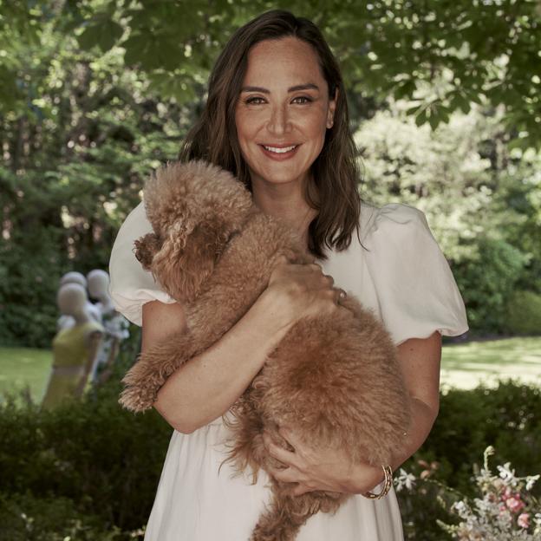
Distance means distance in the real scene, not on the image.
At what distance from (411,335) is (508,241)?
24.7 m

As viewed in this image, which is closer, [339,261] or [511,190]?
[339,261]

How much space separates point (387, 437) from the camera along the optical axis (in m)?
2.05

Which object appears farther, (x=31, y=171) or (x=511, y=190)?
(x=511, y=190)

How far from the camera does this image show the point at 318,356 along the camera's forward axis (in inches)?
79.9

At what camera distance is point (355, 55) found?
6.23 meters

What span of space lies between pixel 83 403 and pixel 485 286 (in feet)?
66.7

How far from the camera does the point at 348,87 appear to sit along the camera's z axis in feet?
22.7

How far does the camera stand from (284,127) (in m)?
2.41

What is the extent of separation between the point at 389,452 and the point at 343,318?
37 centimetres

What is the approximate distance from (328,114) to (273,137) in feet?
1.05

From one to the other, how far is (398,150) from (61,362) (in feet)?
55.7

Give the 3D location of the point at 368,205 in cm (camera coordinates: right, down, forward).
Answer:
(33, -22, 268)

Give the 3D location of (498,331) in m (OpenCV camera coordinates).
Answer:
(7.44, 1.99, 25.89)

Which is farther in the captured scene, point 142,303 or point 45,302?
point 45,302

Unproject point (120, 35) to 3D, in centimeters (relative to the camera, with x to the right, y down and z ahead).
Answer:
(-97, -151, 514)

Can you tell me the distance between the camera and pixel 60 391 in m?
8.29

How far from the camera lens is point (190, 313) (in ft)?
7.20

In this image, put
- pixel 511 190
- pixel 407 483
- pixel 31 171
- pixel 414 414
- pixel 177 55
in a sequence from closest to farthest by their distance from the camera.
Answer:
pixel 414 414 < pixel 407 483 < pixel 177 55 < pixel 31 171 < pixel 511 190

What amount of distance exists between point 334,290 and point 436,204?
22345 mm

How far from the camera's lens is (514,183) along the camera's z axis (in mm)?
25016

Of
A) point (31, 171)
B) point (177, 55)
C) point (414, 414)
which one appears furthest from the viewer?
point (31, 171)

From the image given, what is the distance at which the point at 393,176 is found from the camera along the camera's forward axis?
78.8 feet
